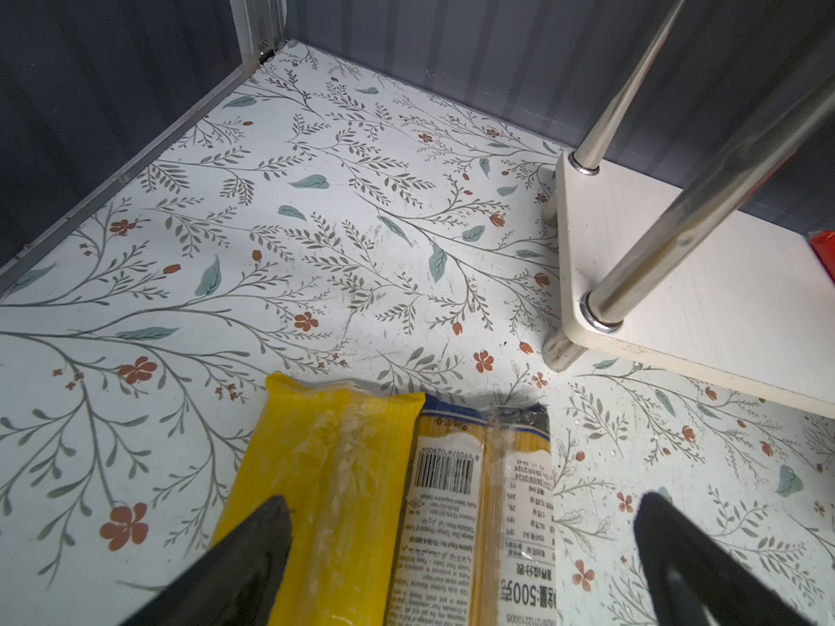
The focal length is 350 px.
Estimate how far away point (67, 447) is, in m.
0.173
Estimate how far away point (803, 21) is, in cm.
38.0
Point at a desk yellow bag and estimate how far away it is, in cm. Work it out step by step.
Location: (328, 450)
Edge pixels: (232, 488), (398, 519)
Span in the image = sqrt((398 - 232)**2 + (519 - 488)**2) = 169 px
True span ~ 8.0 cm
Depth = focal length * true span / span in the image = 350 * 8.0 / 169 = 16.6 cm
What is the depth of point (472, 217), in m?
0.344
